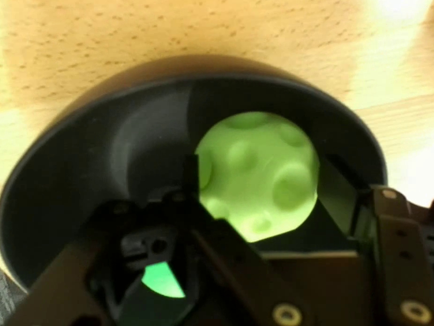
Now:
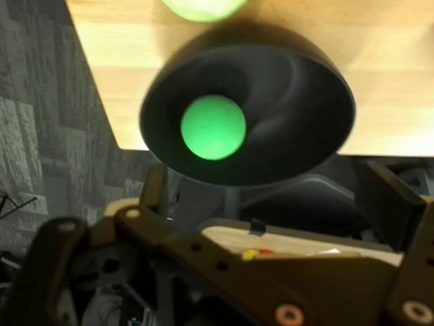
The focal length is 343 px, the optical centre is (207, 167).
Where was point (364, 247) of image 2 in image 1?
hidden
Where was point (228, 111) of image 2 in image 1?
hidden
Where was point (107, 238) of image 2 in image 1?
on the gripper
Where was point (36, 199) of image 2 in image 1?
out of view
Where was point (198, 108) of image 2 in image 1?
hidden
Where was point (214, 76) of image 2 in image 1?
[127, 168]
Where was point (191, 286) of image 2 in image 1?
on the gripper
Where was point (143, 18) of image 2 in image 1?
out of view
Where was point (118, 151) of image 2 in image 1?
hidden
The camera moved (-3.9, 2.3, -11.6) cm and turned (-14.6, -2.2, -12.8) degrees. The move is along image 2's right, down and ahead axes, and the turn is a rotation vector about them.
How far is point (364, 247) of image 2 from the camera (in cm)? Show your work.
In image 1: hidden, so can't triangulate
Depth by eye ≈ 120.3 cm
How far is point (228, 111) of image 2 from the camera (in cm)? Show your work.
In image 1: hidden, so can't triangulate
Depth by eye ≈ 29.3 cm
